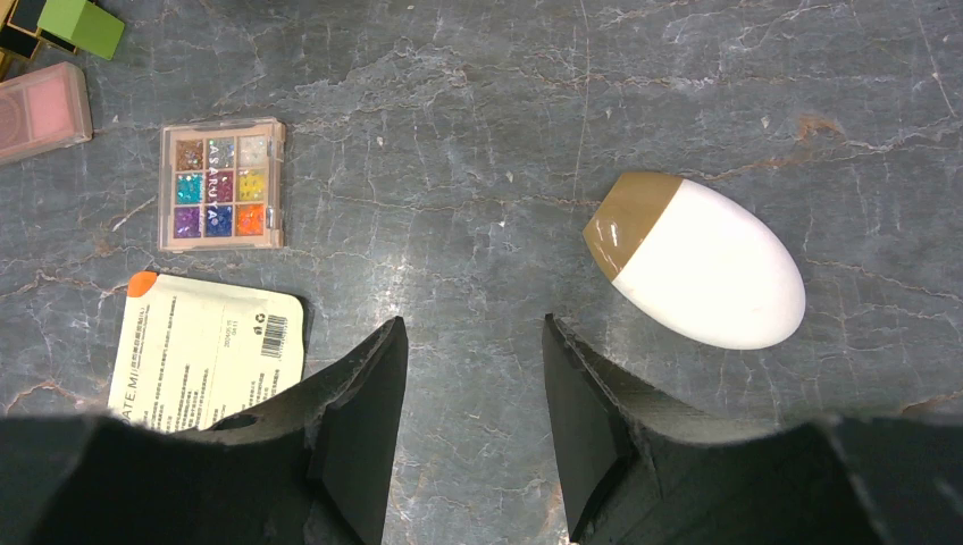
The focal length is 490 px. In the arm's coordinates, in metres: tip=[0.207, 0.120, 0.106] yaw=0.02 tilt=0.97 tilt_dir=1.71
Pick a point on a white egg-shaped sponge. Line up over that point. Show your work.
White egg-shaped sponge: pixel (705, 261)
Spot straight below the gripper: (510, 322)
Gap right in the image ≈ 0.088 m
Gap up in the image ≈ 0.026 m
Image right, in the arm's axes = (cos(yaw), sin(yaw)) = (cos(0.02), sin(0.02)) = (1.000, 0.020)
Image up, in the arm's axes = (-sin(yaw), cos(yaw)) = (-0.020, 1.000)
Move = gap right × image right + gap up × image up = 0.088 × (1.000, 0.020) + 0.026 × (-0.020, 1.000) = (0.087, 0.028) m
Goal = tip + move = (0.207, 0.120) + (0.087, 0.028) = (0.294, 0.148) m
Distance to move = √(0.087² + 0.028²) = 0.091 m
Lined up already (within 0.02 m)? 0.091 ≥ 0.02, so no
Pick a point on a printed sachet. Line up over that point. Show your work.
Printed sachet: pixel (204, 352)
Spot straight below the gripper: (510, 322)
Gap right in the image ≈ -0.168 m
Gap up in the image ≈ -0.017 m
Image right, in the arm's axes = (cos(yaw), sin(yaw)) = (cos(0.02), sin(0.02)) = (1.000, 0.020)
Image up, in the arm's axes = (-sin(yaw), cos(yaw)) = (-0.020, 1.000)
Move = gap right × image right + gap up × image up = -0.168 × (1.000, 0.020) + (-0.017) × (-0.020, 1.000) = (-0.168, -0.020) m
Goal = tip + move = (0.207, 0.120) + (-0.168, -0.020) = (0.039, 0.100) m
Distance to move = √((-0.168)² + (-0.020)²) = 0.169 m
Lined up already (within 0.02 m)? 0.169 ≥ 0.02, so no
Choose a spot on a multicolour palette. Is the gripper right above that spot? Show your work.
Multicolour palette: pixel (222, 185)
Spot straight below the gripper: (510, 322)
Gap right in the image ≈ -0.159 m
Gap up in the image ≈ 0.075 m
Image right, in the arm's axes = (cos(yaw), sin(yaw)) = (cos(0.02), sin(0.02)) = (1.000, 0.020)
Image up, in the arm's axes = (-sin(yaw), cos(yaw)) = (-0.020, 1.000)
Move = gap right × image right + gap up × image up = -0.159 × (1.000, 0.020) + 0.075 × (-0.020, 1.000) = (-0.161, 0.072) m
Goal = tip + move = (0.207, 0.120) + (-0.161, 0.072) = (0.046, 0.192) m
Distance to move = √((-0.161)² + 0.072²) = 0.176 m
Lined up (within 0.02 m)? 0.176 ≥ 0.02, so no
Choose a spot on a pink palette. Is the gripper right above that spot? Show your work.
Pink palette: pixel (40, 108)
Spot straight below the gripper: (510, 322)
Gap right in the image ≈ -0.278 m
Gap up in the image ≈ 0.127 m
Image right, in the arm's axes = (cos(yaw), sin(yaw)) = (cos(0.02), sin(0.02)) = (1.000, 0.020)
Image up, in the arm's axes = (-sin(yaw), cos(yaw)) = (-0.020, 1.000)
Move = gap right × image right + gap up × image up = -0.278 × (1.000, 0.020) + 0.127 × (-0.020, 1.000) = (-0.281, 0.121) m
Goal = tip + move = (0.207, 0.120) + (-0.281, 0.121) = (-0.074, 0.241) m
Distance to move = √((-0.281)² + 0.121²) = 0.306 m
Lined up (within 0.02 m)? 0.306 ≥ 0.02, so no
